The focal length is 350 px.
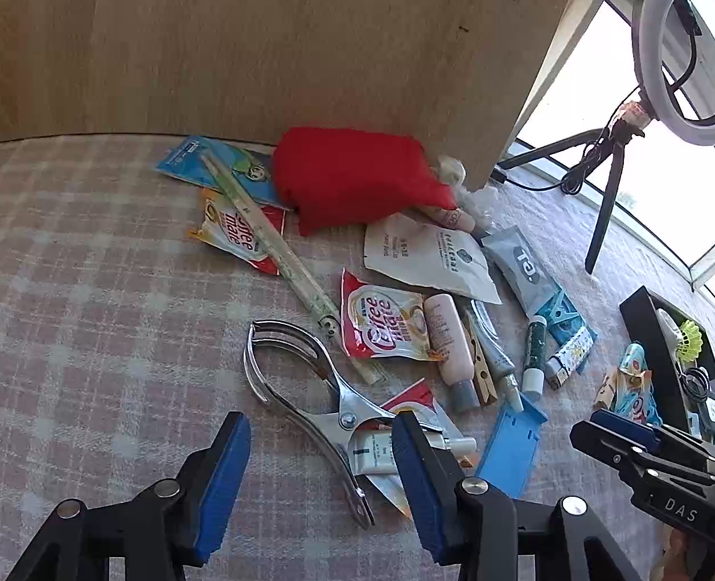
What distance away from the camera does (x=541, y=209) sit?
0.40m

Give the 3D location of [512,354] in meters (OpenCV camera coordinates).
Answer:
(0.113, 0.044, 0.234)

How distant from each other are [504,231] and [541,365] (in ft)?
0.42

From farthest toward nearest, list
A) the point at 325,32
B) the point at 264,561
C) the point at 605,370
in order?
the point at 605,370 → the point at 325,32 → the point at 264,561

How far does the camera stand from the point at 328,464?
15.1 cm

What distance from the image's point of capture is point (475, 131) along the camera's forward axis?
0.937 ft

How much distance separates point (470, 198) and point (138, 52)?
307 mm

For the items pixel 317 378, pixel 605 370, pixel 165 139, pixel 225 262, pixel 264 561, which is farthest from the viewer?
pixel 605 370

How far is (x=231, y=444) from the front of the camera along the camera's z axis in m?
0.09

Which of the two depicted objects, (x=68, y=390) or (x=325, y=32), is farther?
(x=325, y=32)

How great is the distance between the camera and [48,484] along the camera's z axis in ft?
0.31

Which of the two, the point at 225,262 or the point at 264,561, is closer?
the point at 264,561

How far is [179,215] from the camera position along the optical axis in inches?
8.07

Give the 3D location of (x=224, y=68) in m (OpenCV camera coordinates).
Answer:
(-0.098, -0.179, 0.221)

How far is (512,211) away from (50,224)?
0.43 metres

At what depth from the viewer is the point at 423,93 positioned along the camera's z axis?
259mm

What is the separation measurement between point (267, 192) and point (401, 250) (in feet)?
0.33

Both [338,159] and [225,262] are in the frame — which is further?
[338,159]

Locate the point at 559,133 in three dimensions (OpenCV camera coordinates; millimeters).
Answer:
(327, -258, 454)

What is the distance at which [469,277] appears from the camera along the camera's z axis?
23.2 centimetres

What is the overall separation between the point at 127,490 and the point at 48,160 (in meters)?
0.27

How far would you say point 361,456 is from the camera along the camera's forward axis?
15.1cm

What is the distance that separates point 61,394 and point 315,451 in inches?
5.22
